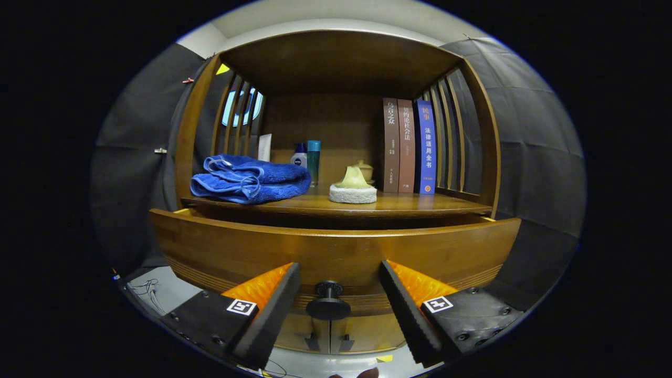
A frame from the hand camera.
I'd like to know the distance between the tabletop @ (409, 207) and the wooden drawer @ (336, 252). 13.1 cm
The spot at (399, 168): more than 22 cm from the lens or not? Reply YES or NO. YES
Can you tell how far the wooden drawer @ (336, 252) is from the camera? 14.0 cm
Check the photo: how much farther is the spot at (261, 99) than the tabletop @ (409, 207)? 24.2 cm
